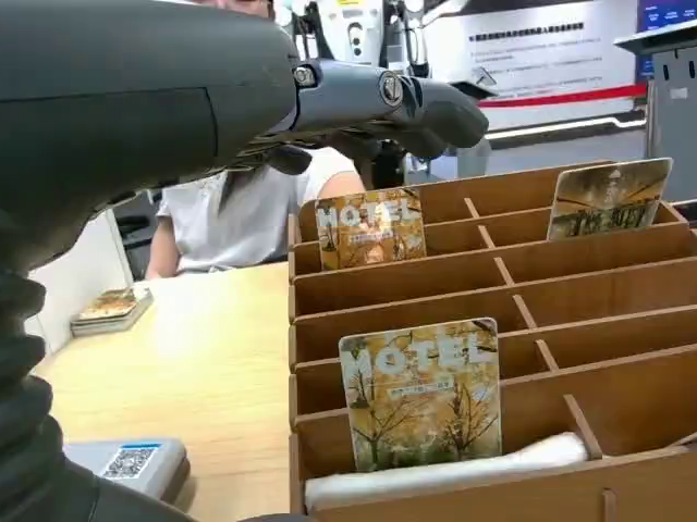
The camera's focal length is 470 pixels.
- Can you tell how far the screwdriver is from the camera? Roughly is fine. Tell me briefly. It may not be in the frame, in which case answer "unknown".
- unknown
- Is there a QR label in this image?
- Yep
